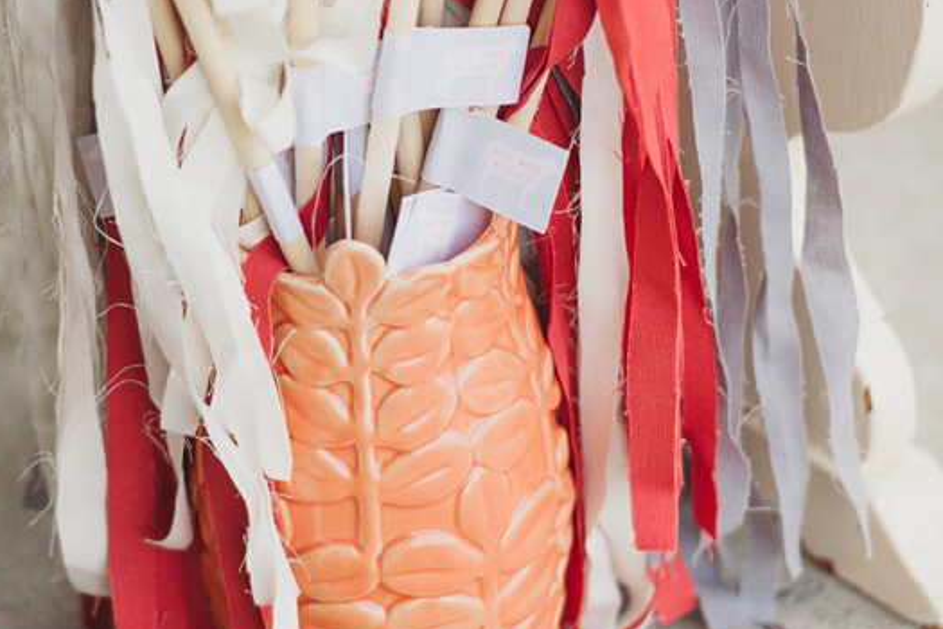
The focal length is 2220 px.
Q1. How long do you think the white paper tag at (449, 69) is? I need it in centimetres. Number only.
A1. 4.7

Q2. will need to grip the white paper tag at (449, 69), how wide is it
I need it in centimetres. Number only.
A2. 2.3

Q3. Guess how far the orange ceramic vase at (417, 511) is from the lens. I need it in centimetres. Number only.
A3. 72.4

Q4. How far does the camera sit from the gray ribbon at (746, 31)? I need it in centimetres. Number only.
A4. 73.3

